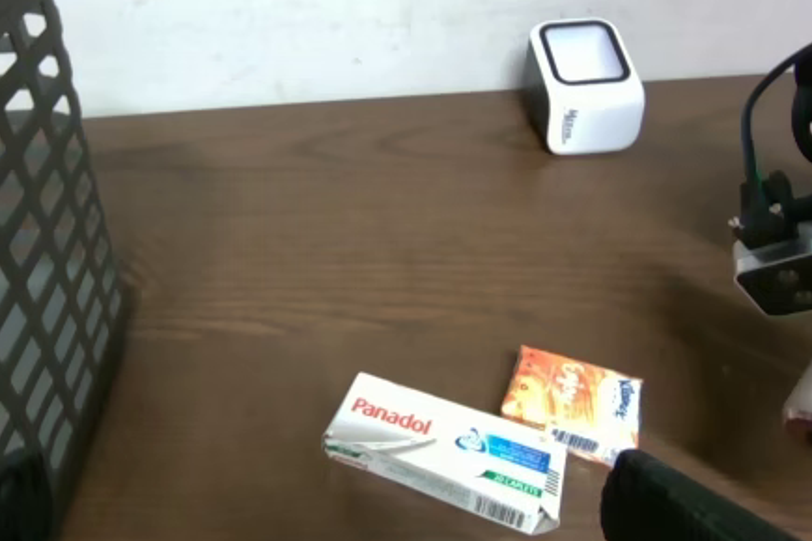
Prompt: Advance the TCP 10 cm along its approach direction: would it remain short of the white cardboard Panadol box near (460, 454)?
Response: yes

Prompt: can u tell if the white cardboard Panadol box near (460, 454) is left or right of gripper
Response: Right, as far as I can tell.

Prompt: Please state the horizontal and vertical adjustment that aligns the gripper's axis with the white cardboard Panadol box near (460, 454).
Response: Move 7.4 cm right and 16.6 cm down.

